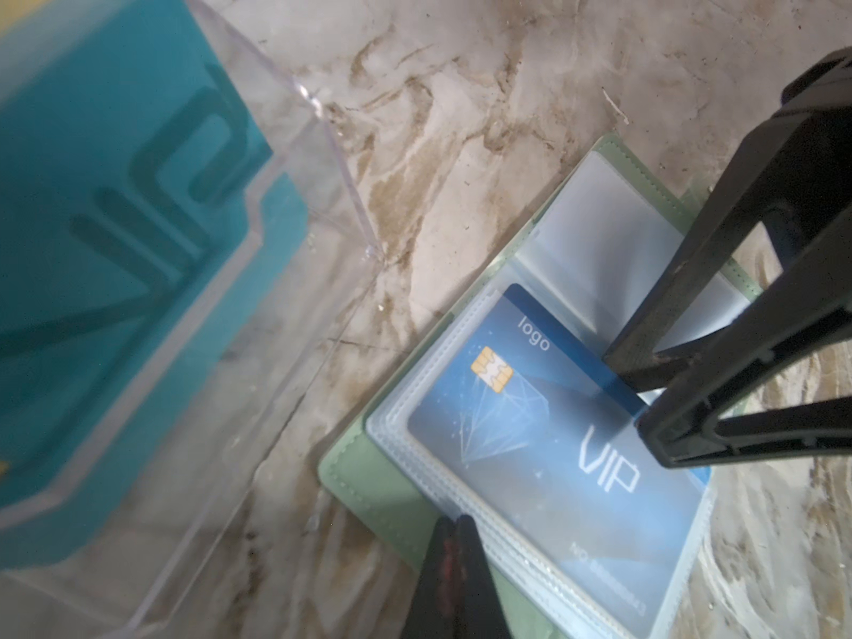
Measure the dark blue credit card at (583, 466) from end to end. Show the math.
Actual size ≈ 8.6 cm
Edges: (458, 353), (680, 555)
Apparent size = √((680 - 458)² + (555 - 353)²) = 300 px
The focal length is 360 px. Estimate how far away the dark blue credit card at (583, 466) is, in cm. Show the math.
Distance = focal length × actual size / apparent size = 360 × 8.6 / 300 = 10.3 cm
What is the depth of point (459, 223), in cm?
12.6
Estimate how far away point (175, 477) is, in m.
0.087
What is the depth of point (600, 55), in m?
0.166
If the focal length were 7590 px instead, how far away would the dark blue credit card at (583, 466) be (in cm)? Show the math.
Distance = focal length × actual size / apparent size = 7590 × 8.6 / 300 = 217.6 cm
